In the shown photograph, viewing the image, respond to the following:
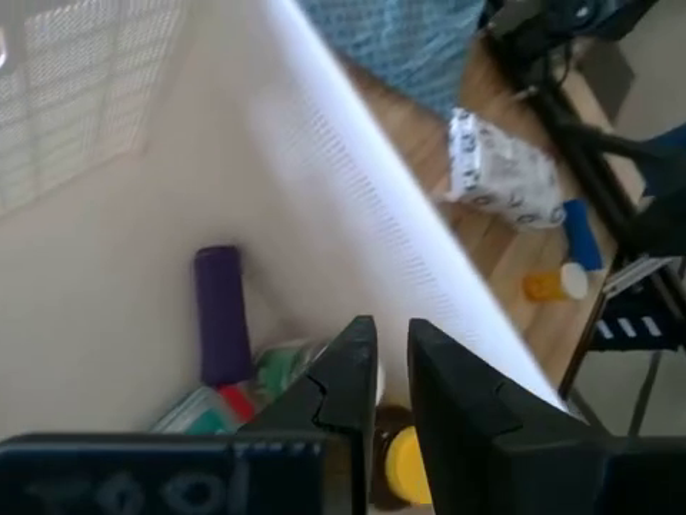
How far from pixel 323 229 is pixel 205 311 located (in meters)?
0.126

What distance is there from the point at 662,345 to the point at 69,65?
0.958 metres

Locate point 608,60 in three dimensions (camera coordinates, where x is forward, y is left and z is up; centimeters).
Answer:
(276.6, -161.6, 119.8)

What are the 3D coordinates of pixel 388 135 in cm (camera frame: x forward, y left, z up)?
(53.0, -5.2, 14.0)

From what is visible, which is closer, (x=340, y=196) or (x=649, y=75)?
(x=340, y=196)

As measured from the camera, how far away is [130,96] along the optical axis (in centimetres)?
29.1

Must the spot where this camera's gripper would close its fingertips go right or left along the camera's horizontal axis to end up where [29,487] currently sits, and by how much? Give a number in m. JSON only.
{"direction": "left", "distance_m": 0.037}

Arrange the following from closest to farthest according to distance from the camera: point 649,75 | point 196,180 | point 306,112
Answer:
point 306,112 < point 196,180 < point 649,75

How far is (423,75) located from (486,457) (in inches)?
21.44

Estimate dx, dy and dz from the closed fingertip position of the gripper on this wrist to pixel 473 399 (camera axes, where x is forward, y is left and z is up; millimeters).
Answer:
(-41, -7, -1)

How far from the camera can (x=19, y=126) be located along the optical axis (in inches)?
9.54

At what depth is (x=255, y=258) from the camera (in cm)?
38.6

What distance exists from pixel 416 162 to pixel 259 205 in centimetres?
26.8

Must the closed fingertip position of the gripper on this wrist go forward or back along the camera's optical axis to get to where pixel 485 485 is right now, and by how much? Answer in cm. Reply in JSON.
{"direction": "back", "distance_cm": 4.6}

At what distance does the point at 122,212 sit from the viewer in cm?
36.0

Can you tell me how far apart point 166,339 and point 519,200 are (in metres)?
0.431

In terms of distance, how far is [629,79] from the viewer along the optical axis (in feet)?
9.440

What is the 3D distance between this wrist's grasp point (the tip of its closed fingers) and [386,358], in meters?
0.235

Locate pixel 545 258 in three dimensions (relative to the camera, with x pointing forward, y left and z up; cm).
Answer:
(64.5, -28.6, -0.1)

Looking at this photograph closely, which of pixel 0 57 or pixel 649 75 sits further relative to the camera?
pixel 649 75

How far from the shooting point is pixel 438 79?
1.820 feet

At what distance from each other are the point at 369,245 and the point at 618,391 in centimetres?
234.2

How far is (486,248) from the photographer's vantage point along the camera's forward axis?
58.4 cm

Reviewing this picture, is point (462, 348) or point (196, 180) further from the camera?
point (196, 180)

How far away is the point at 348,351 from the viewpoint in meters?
0.085

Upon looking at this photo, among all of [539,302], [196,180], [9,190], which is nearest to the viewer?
[9,190]

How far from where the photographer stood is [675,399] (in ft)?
7.886
